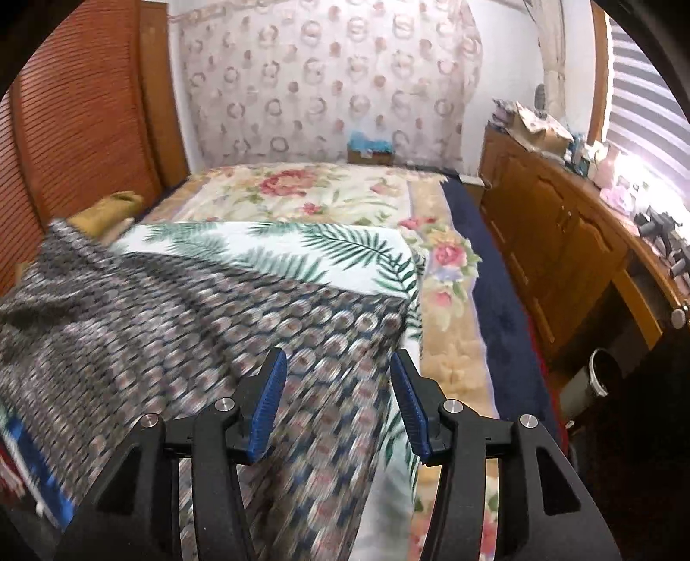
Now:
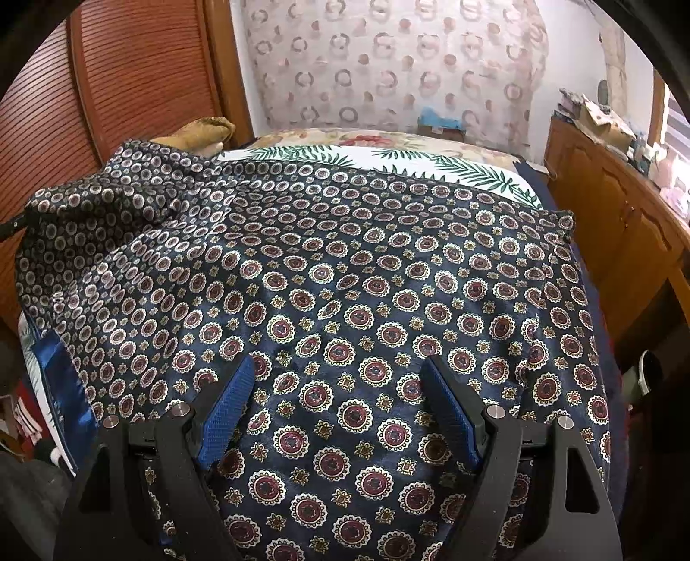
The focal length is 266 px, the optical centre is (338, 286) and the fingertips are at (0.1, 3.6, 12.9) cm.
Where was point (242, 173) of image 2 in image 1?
[134, 268]
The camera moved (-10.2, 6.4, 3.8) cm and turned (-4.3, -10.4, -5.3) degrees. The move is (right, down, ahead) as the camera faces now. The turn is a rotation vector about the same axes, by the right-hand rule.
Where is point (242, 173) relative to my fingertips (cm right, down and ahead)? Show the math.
Same point in image 1: (134, 268)
Lens distortion: too large to triangulate
Depth by eye ≈ 28.6 cm
Right of the camera ≈ -11.5 cm
Down from the camera ≈ -13.7 cm
From the fingertips = (right, down, depth) - fingertips = (-11.5, -13.7, 28.6) - (0.1, 3.6, 12.9) = (-11.6, -17.3, 15.7) cm
Would closing now pinch that exact spot? no
